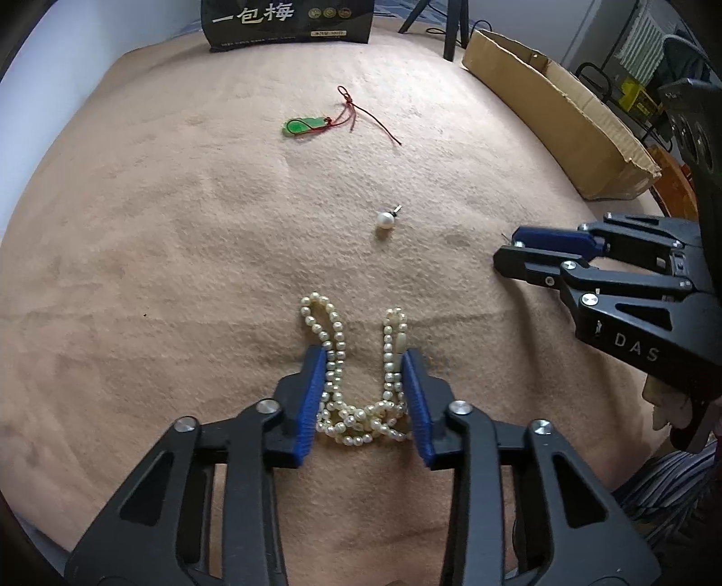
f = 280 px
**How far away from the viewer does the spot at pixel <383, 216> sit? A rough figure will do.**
The spot at pixel <383, 216> sits about 14 cm away.

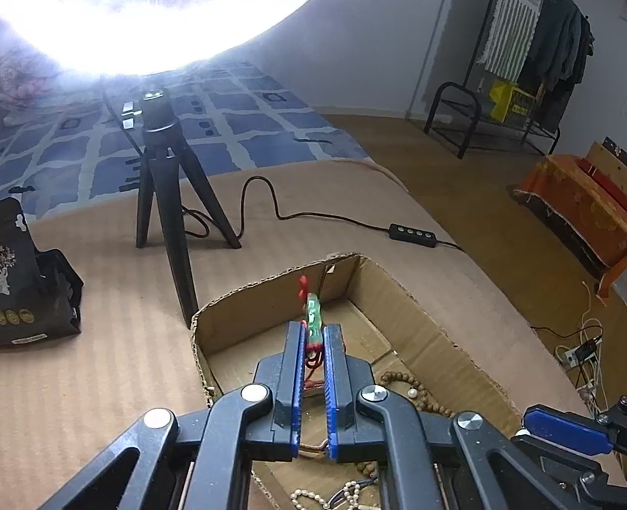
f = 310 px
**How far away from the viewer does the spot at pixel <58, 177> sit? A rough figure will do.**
The spot at pixel <58, 177> sits about 40 cm away.

